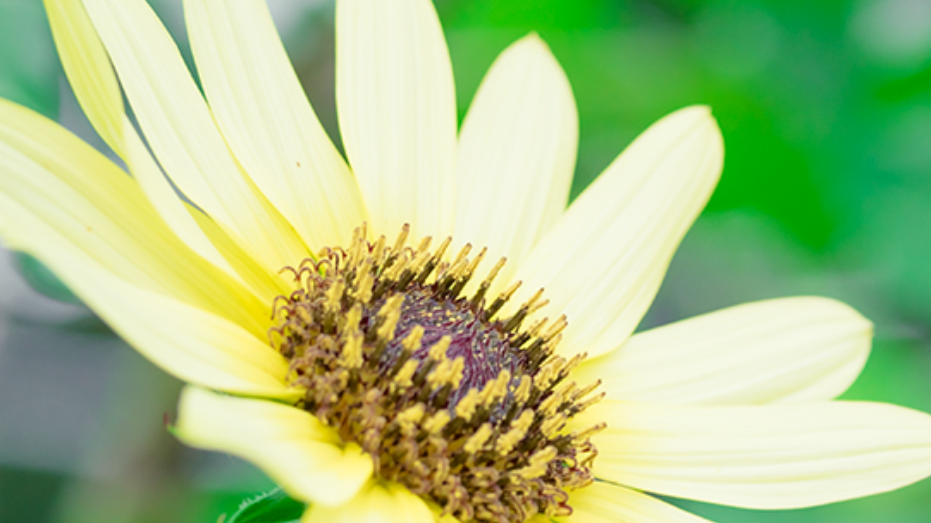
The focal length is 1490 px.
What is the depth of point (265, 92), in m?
0.09
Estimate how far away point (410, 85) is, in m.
0.10
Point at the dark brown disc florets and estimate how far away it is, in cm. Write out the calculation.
Position in the image: (437, 379)
Edge pixels: (300, 267), (582, 486)
Apparent span = sqrt((582 - 300)^2 + (486 - 267)^2) = 357 px
Real span: about 2.3 cm
Depth = focal length * real span / apparent span = 1490 * 2.3 / 357 = 9.6 cm
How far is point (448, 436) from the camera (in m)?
0.09
